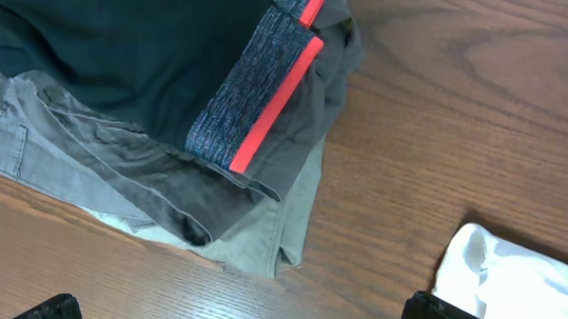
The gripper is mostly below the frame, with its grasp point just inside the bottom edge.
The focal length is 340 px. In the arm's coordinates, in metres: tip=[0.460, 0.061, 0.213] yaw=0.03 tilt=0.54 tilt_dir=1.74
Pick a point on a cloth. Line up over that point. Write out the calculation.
Cloth: pixel (201, 84)
Spot straight below the gripper: (259, 250)
Offset right in the picture ≈ -0.039 m
Offset up in the picture ≈ 0.115 m
Picture right, in the arm's axes = (cos(yaw), sin(yaw)) = (cos(0.03), sin(0.03)) = (1.000, 0.030)
Picture up, in the arm's axes = (-sin(yaw), cos(yaw)) = (-0.030, 1.000)
Move = offset right × picture right + offset up × picture up = -0.039 × (1.000, 0.030) + 0.115 × (-0.030, 1.000) = (-0.042, 0.114) m
Goal = tip + move = (0.460, 0.061) + (-0.042, 0.114) = (0.418, 0.175) m
Distance to move = √((-0.042)² + 0.114²) = 0.121 m
Lined up before the move (within 0.02 m)? 0.121 ≥ 0.02, so no
